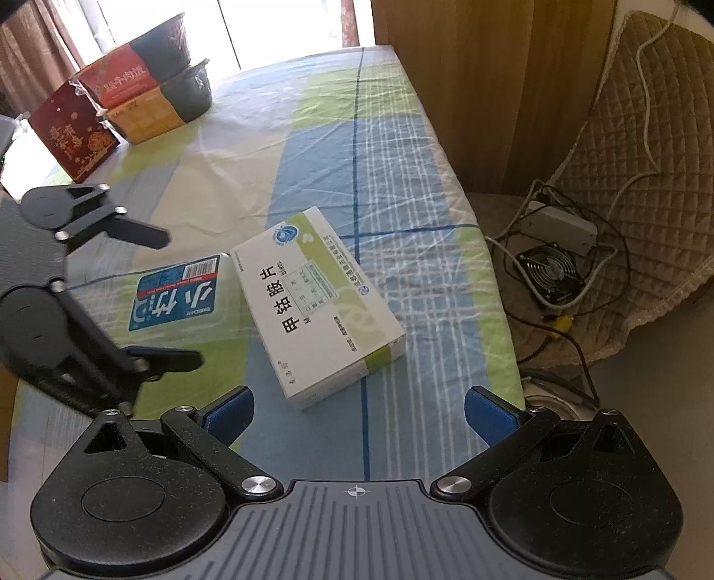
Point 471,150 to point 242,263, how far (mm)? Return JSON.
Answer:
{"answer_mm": 669}
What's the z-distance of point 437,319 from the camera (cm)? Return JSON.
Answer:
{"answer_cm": 21}
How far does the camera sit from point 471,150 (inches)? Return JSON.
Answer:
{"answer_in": 27}
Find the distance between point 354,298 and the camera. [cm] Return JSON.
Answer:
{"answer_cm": 19}
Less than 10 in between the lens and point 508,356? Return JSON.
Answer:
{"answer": true}
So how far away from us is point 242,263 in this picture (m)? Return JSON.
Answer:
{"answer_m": 0.22}
